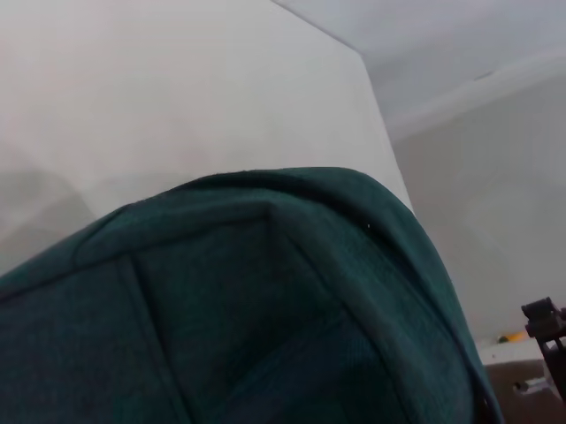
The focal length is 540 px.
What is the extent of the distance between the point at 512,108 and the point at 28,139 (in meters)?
1.535

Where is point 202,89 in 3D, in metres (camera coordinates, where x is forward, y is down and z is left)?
(0.468, -0.109, 0.064)

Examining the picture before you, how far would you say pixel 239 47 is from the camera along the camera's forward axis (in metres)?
0.543

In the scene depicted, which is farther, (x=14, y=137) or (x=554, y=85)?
(x=554, y=85)

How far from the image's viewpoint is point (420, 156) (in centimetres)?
171.9

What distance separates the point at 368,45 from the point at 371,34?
0.040 metres

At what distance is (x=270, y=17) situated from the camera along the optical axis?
62.5 cm

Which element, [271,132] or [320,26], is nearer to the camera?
[271,132]

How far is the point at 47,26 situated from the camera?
0.342m

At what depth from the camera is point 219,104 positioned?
483 mm

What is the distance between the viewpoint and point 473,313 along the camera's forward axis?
1.749 metres

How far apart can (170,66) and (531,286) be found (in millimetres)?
1529

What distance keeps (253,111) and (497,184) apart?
129.9 centimetres

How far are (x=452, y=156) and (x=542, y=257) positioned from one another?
0.400 metres

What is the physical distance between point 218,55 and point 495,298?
147.0cm

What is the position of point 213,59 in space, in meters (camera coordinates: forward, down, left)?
(0.496, -0.143, 0.058)

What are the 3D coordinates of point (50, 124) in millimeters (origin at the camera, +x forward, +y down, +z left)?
(319, -53, 133)

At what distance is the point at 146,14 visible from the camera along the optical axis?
0.431 m

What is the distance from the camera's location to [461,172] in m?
1.674

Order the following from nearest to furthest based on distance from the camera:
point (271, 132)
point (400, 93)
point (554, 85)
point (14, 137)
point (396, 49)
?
point (14, 137) → point (271, 132) → point (396, 49) → point (400, 93) → point (554, 85)

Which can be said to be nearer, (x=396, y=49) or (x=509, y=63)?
(x=396, y=49)

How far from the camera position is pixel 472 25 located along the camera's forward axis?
2.957 feet

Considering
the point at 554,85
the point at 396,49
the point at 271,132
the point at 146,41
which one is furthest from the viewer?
the point at 554,85
